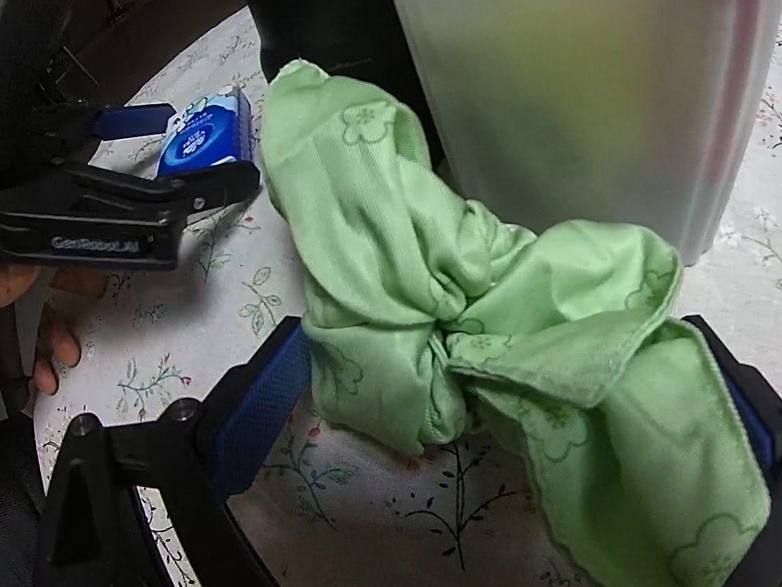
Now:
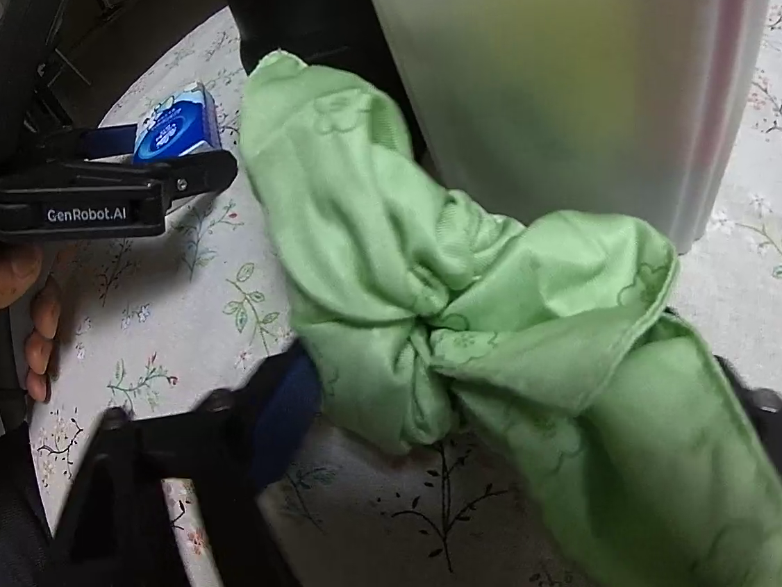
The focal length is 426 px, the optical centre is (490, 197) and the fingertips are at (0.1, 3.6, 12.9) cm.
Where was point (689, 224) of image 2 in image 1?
[698, 236]
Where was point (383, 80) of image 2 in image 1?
[402, 92]
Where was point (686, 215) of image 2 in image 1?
[694, 228]
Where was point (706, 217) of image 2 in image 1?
[714, 231]
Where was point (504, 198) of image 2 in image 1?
[520, 209]
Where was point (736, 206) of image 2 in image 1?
[742, 220]
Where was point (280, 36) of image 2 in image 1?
[301, 46]
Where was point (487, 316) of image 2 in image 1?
[502, 320]
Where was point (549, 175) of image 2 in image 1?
[565, 188]
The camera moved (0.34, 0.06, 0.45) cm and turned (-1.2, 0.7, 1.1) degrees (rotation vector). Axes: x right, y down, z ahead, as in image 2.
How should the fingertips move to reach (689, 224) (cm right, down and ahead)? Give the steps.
Match in image 1: (698, 236)
Lens distortion: too large to triangulate
Depth ≈ 12.0 cm
Right of the camera ≈ 6.1 cm
Down from the camera ≈ 0.8 cm
From the fingertips = (right, down, depth) − fingertips = (6.1, 0.8, 12.0) − (0.1, 3.6, 12.9) = (6.0, -2.8, -0.9) cm
Is that point where the fingertips would close? no
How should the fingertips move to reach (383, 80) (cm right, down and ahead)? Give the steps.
Match in image 1: (402, 92)
Lens distortion: too large to triangulate
Depth ≈ 13.8 cm
Right of the camera ≈ -3.7 cm
Down from the camera ≈ -4.0 cm
From the fingertips = (right, down, depth) − fingertips = (-3.7, -4.0, 13.8) − (0.1, 3.6, 12.9) = (-3.8, -7.6, 0.9) cm
Is that point where the fingertips would close? no
